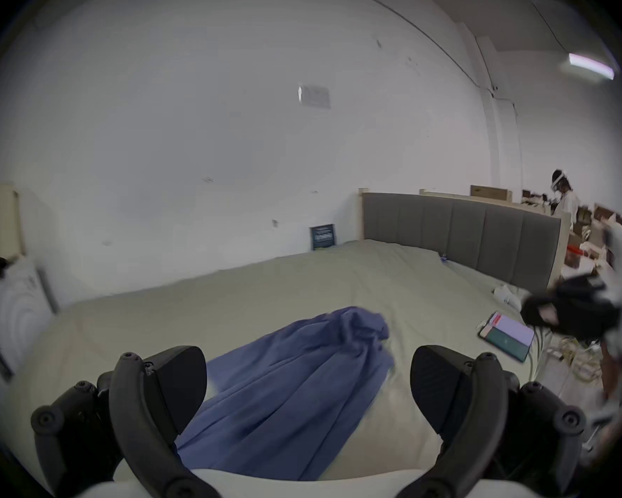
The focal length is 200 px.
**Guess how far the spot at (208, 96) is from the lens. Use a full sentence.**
Looking through the camera, the spot at (208, 96) is about 0.770 m away.

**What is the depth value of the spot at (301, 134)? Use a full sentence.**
In this image, the depth of the spot at (301, 134) is roughly 1.075 m.

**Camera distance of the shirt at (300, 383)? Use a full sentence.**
The shirt at (300, 383) lies at roughly 0.322 m from the camera.

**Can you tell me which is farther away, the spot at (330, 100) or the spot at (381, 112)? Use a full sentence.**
Between the spot at (330, 100) and the spot at (381, 112), the object deeper in the scene is the spot at (381, 112).

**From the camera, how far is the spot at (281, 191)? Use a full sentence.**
The depth at the spot at (281, 191) is 1.109 m.

